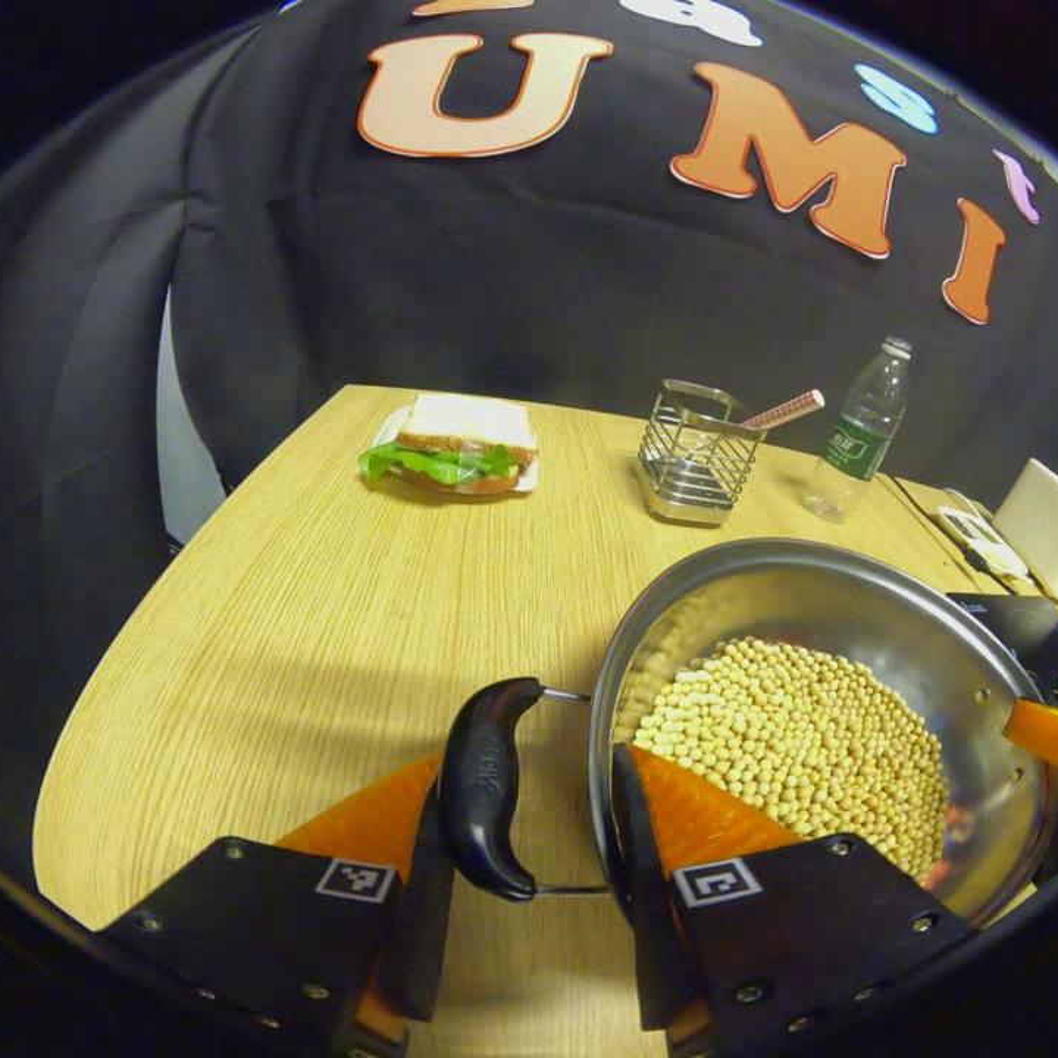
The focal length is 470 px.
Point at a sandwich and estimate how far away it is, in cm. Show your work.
Pixel: (463, 450)
Endpoints: (395, 437), (537, 452)
Size in pixels = sqrt((537 - 395)**2 + (452 - 437)**2) = 143 px
Real size ~ 10.8 cm
Distance from the camera = focal length * real size / size in pixels = 470 * 10.8 / 143 = 35.5 cm
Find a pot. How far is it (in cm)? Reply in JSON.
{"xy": [803, 592], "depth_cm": 23.1}
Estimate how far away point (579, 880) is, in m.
0.14
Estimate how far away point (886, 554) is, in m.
0.39
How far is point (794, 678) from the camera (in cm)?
22.6
